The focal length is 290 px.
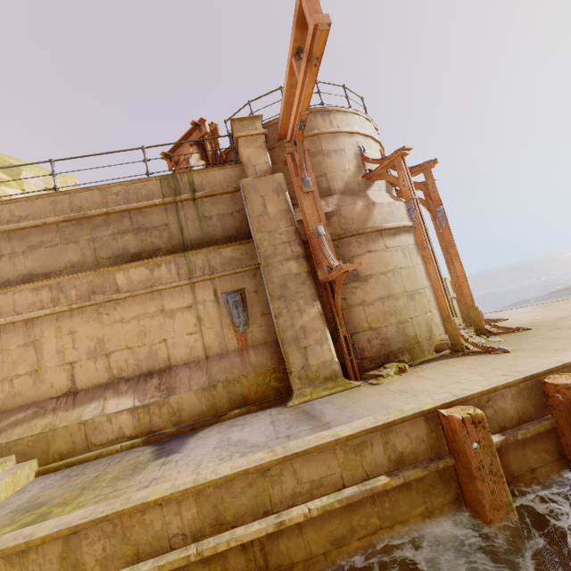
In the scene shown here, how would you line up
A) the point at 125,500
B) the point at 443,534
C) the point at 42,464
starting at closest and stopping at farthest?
the point at 125,500, the point at 443,534, the point at 42,464

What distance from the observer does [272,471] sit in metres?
3.68

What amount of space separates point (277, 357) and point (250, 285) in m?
1.80

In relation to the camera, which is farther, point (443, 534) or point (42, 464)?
point (42, 464)

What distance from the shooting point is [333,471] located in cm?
377

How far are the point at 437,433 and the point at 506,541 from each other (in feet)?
4.23

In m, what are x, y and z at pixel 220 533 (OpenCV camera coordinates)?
(-0.79, 3.04, 3.50)

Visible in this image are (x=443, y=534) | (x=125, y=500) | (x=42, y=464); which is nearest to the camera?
(x=125, y=500)

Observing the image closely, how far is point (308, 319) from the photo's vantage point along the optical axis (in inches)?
249

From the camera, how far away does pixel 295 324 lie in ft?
20.6

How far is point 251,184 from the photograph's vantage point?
23.1 feet

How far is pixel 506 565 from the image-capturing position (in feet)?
11.3

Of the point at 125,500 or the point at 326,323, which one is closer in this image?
the point at 125,500

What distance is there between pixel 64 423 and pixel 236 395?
3.34 metres

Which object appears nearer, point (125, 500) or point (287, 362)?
point (125, 500)

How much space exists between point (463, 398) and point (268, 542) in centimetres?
324

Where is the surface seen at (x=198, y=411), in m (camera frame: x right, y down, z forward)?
(-1.79, 2.60, 5.89)

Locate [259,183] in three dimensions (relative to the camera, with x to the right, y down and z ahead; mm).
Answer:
(-651, -2526, 7059)

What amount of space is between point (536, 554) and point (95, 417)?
7.51m

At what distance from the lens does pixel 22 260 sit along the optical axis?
6461mm

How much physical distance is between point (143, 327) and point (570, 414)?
756cm

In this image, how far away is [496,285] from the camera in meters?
61.2

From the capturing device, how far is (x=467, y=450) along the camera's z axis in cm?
358
